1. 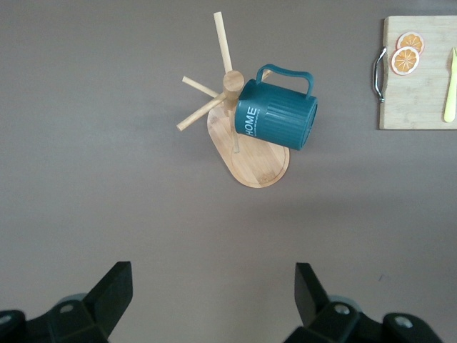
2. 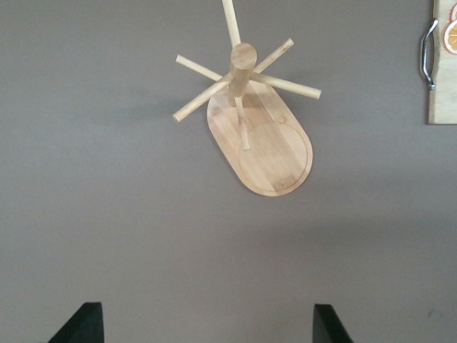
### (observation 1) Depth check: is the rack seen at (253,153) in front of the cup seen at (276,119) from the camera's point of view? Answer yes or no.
no

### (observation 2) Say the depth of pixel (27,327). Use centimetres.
64 cm

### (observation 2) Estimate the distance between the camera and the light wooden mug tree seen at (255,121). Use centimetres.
61 cm

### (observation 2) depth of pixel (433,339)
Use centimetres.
65 cm

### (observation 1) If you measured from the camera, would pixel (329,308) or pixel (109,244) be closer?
pixel (329,308)

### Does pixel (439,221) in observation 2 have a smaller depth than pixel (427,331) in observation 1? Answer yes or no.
no

